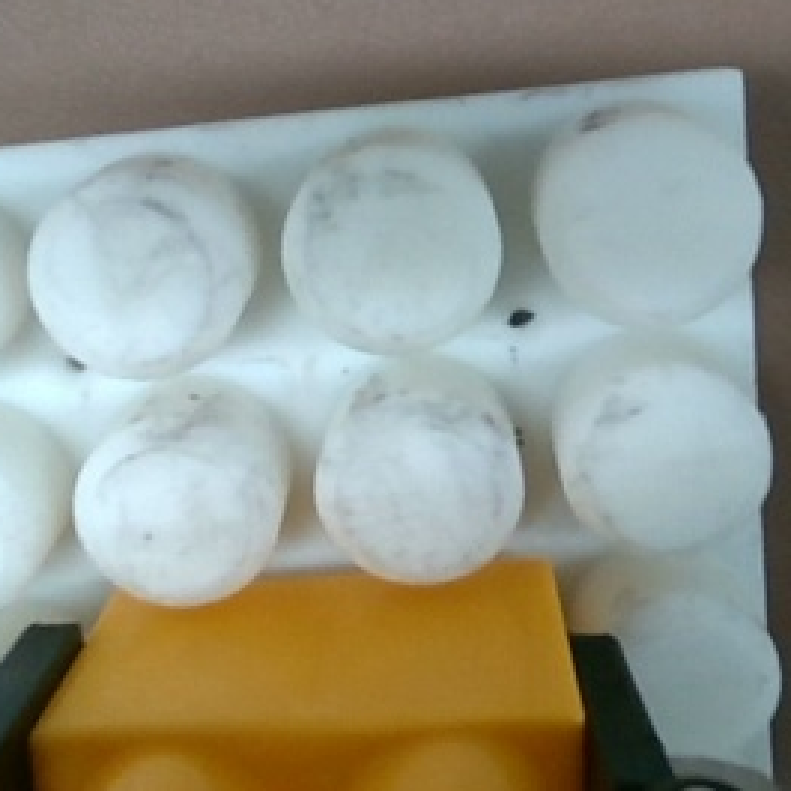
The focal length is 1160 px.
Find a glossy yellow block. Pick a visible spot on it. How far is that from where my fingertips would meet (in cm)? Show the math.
Where the fingertips would meet: pixel (321, 680), depth ~ 16.4 cm
Glossy yellow block: pixel (314, 741), depth ~ 11.7 cm
Forward = object depth - fingertip depth = 11.7 - 16.4 = -4.7 cm
Right of the fingertips ~ 0.2 cm
Down from the fingertips ~ -1.2 cm
Total distance = sqrt(forward**2 + right**2 + down**2) = sqrt((-4.7)**2 + 0.2**2 + (-1.2)**2) = 4.9 cm
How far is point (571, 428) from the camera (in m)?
0.138
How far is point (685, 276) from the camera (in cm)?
13.0
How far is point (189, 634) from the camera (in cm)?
13.6
